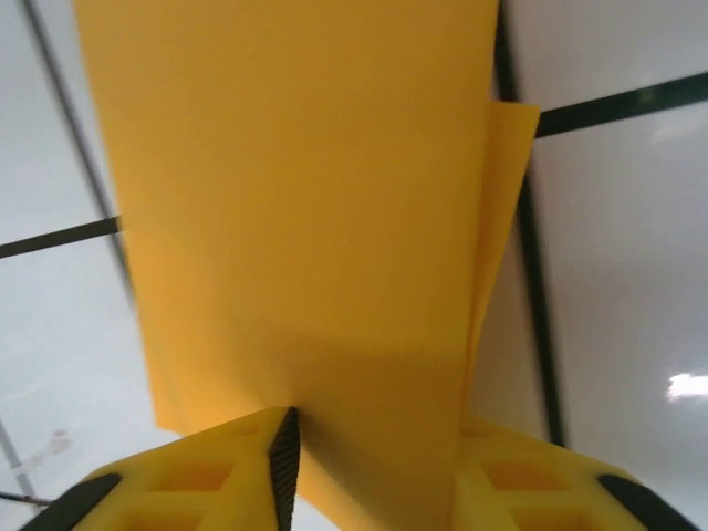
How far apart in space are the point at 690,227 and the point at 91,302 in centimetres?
14.3

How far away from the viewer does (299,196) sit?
84 millimetres

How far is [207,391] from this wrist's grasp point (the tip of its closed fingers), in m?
0.045

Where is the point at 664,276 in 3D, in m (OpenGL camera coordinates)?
(0.051, -0.001, -0.071)

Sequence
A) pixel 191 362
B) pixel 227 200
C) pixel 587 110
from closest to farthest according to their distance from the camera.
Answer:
pixel 587 110 < pixel 227 200 < pixel 191 362

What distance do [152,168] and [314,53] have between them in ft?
0.160

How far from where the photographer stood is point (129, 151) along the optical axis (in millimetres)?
102

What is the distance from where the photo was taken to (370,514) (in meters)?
0.091

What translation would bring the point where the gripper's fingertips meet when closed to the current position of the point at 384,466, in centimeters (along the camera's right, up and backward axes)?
(0.5, -0.5, 0.8)

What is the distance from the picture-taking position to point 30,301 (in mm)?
138

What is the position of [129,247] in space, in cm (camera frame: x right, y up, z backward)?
(-5.7, 0.5, -11.2)

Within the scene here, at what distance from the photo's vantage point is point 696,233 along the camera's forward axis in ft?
0.222

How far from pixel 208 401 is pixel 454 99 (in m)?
0.095

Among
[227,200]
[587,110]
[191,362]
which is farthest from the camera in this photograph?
[191,362]

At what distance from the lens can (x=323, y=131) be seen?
0.256 ft

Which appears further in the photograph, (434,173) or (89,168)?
(89,168)

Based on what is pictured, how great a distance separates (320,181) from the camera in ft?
0.264

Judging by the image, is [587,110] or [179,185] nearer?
[587,110]

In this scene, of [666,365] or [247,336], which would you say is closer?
[666,365]

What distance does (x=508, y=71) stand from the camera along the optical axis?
0.231ft

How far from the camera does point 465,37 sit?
0.217 feet

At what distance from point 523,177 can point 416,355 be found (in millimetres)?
36

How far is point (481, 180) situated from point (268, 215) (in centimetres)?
4.2

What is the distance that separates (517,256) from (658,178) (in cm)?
2.4

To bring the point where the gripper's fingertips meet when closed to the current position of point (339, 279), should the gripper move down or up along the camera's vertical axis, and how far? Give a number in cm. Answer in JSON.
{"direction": "up", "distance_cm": 3.2}

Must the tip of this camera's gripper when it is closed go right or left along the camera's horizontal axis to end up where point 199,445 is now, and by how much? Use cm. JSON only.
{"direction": "left", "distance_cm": 2.7}

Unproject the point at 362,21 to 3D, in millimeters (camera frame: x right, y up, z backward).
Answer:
(2, 40, -71)
